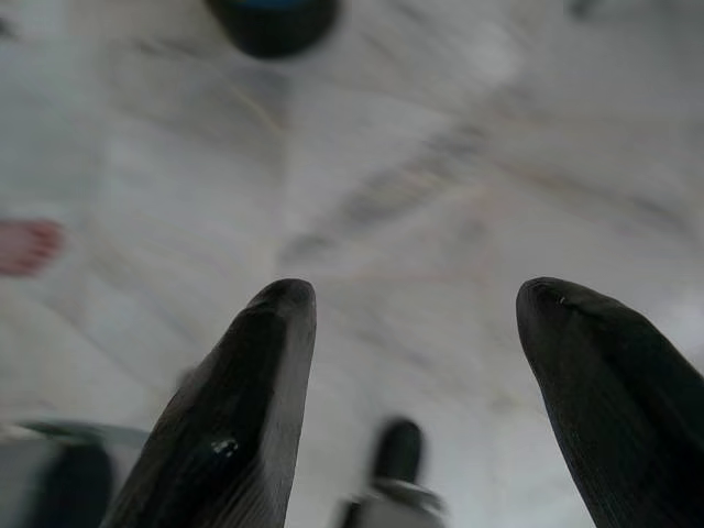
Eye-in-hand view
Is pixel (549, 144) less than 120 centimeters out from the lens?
yep
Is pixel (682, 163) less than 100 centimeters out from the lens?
yep
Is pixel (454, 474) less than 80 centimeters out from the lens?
yep
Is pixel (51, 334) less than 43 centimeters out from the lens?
nope
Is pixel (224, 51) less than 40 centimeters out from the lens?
nope
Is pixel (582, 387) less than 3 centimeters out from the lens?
nope
